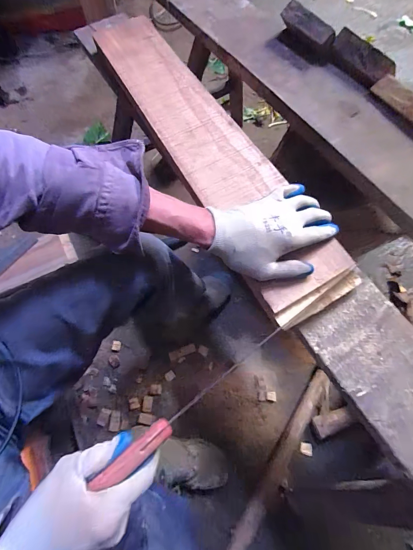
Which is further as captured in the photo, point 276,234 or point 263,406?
point 263,406

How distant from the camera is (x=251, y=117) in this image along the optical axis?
1.13 m

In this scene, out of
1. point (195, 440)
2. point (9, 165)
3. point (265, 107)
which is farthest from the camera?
point (265, 107)

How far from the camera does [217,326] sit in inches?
33.82

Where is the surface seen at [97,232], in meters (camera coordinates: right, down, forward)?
(-0.125, -0.050, 0.321)

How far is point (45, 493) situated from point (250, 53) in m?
0.79

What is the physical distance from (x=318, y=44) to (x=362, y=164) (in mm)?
283

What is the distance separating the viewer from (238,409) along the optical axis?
0.83 metres

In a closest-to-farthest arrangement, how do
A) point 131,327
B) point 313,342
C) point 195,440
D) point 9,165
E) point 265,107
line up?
point 9,165, point 313,342, point 195,440, point 131,327, point 265,107

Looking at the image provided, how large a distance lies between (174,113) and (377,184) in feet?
1.18

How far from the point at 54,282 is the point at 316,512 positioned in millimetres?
754

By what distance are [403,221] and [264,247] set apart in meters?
0.28

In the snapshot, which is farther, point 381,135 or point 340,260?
point 381,135

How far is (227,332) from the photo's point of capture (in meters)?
0.86

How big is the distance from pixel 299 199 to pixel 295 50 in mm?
409

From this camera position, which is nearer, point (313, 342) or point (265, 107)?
point (313, 342)

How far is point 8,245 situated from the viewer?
926 millimetres

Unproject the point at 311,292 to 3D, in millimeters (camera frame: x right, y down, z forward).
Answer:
(135, 20, 397)

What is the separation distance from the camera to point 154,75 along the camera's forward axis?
0.51 m

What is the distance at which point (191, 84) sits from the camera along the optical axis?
49.6 cm

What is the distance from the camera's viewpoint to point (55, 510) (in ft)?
0.89

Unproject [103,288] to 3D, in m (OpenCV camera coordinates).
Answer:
(-0.150, 0.018, 0.417)

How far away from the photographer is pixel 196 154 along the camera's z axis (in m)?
0.46
